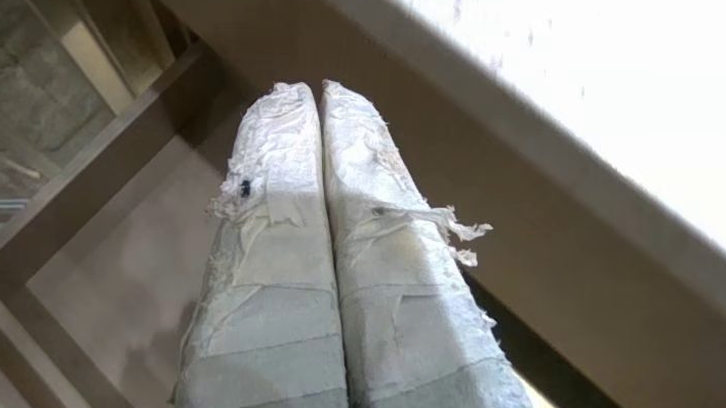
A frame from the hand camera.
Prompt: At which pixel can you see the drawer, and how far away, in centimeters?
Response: 92,267, 79 cm

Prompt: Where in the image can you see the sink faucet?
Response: I can't tell, because I don't see any sink faucet.

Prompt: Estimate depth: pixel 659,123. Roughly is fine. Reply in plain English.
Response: The z-distance from the camera to pixel 659,123 is 25 cm.

